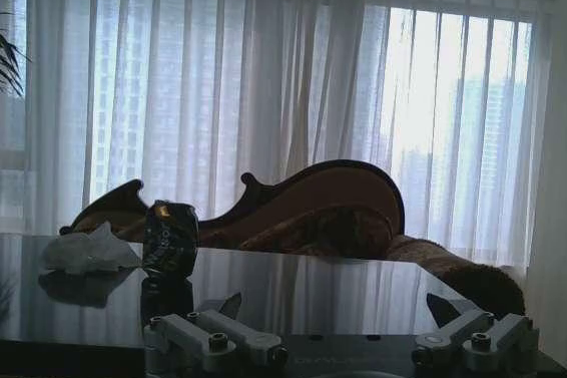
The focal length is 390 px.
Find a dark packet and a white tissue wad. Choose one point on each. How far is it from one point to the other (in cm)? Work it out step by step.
Dark packet: at (170, 247), depth ≈ 48.7 cm
White tissue wad: at (76, 253), depth ≈ 48.7 cm
Difference in the image plane ≈ 12.0 cm
Depth difference = 48.7 − 48.7 = 0.0 cm
Straight-line distance = √(difference in the image plane² + depth difference²) = √(12.0² + 0.0²) = 12.0 cm
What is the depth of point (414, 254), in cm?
148.0
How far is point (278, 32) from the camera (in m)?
2.473
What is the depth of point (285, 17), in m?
2.492
